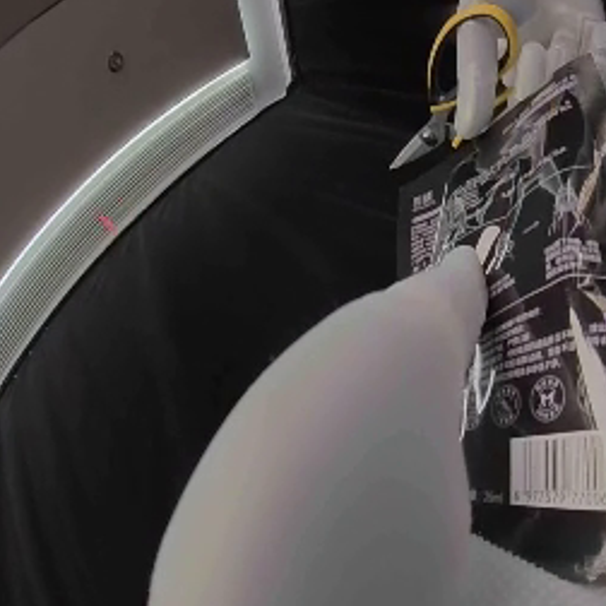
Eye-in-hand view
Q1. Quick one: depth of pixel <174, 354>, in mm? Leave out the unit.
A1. 813

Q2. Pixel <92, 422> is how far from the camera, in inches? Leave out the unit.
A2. 31

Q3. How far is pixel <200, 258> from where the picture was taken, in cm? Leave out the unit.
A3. 100

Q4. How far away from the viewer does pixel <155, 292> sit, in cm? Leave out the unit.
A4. 98

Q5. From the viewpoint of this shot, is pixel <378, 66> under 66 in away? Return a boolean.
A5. true

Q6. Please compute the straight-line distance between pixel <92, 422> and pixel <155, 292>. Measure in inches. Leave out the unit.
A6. 14

